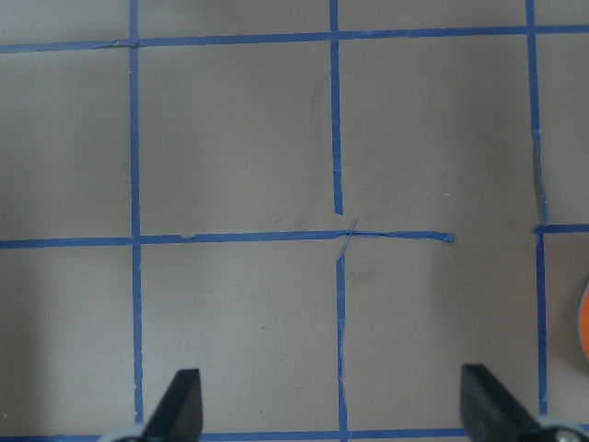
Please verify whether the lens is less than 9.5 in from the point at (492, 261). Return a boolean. false
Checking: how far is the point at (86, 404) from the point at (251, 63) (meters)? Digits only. 0.455
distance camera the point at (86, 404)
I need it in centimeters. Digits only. 51.2
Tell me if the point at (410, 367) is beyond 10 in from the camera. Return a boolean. true
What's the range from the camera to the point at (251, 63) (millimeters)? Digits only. 512
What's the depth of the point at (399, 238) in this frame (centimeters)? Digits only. 50.8
